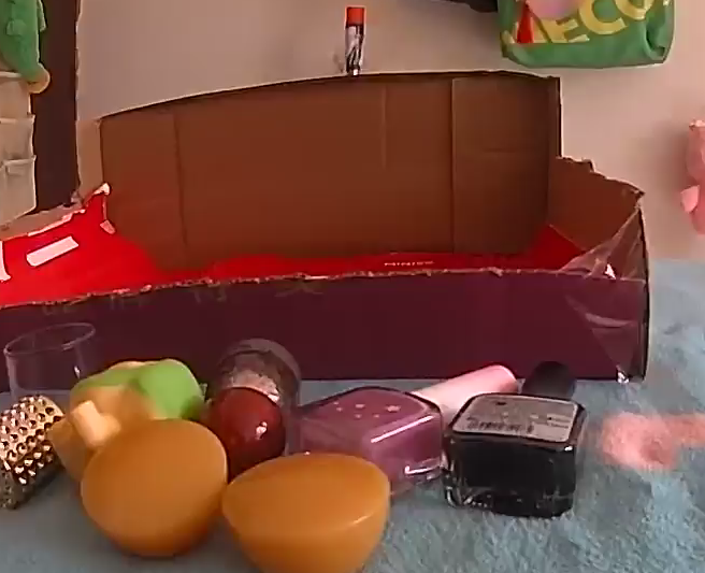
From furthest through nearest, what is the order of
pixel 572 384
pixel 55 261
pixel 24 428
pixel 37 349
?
pixel 55 261, pixel 37 349, pixel 572 384, pixel 24 428

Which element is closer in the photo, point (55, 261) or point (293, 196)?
point (55, 261)

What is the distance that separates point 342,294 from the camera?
23.3 centimetres

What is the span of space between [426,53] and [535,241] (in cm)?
93.8

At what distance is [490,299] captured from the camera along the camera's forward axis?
227 mm

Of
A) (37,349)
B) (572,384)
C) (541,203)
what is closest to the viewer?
(572,384)

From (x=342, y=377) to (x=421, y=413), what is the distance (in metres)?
0.086

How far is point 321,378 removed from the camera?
0.254 metres

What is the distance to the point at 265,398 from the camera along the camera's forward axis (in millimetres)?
183

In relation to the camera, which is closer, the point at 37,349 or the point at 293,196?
the point at 37,349

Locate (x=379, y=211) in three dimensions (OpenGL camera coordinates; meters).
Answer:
(0.019, 0.056, -0.491)

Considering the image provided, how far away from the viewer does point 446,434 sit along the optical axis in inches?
6.24

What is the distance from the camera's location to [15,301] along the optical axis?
1.222 ft

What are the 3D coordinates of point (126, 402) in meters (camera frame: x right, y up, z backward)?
(-0.062, -0.028, -0.171)

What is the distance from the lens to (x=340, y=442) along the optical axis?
0.544 ft

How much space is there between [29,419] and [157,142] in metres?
0.359

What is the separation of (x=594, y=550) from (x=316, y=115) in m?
0.410

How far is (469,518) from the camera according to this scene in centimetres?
14.8

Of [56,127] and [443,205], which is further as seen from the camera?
[56,127]

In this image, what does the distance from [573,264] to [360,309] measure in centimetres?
7.6

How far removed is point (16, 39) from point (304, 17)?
588 mm

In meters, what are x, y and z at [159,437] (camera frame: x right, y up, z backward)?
(-0.049, -0.035, -0.158)

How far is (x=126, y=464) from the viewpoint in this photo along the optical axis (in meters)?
0.150
